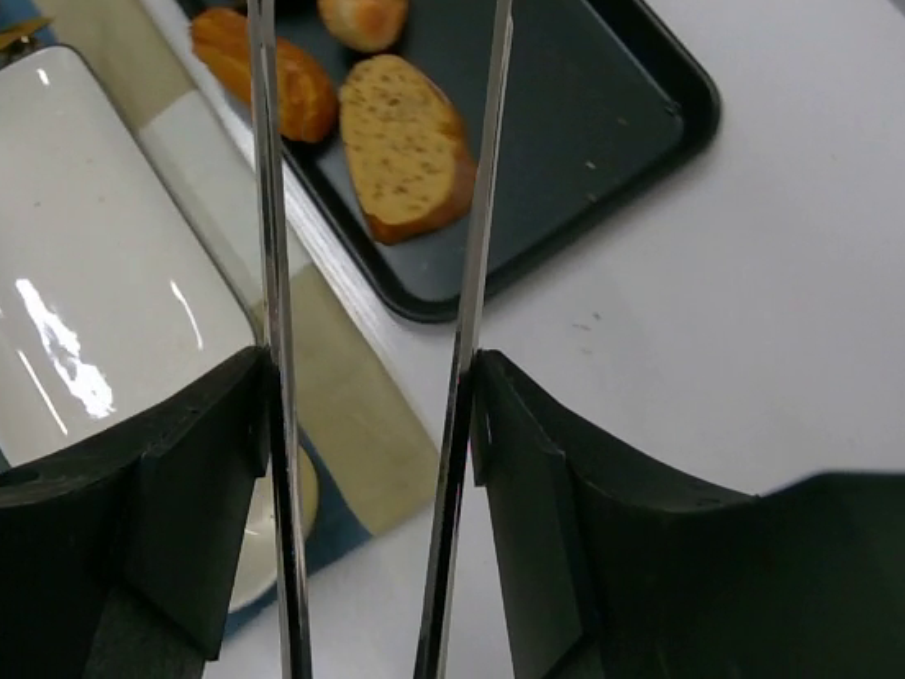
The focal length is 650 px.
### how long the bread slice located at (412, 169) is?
roughly 11.4 cm

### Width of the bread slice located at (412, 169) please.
roughly 7.2 cm

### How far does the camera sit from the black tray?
roughly 40.8 cm

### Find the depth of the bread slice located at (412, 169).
roughly 38.1 cm

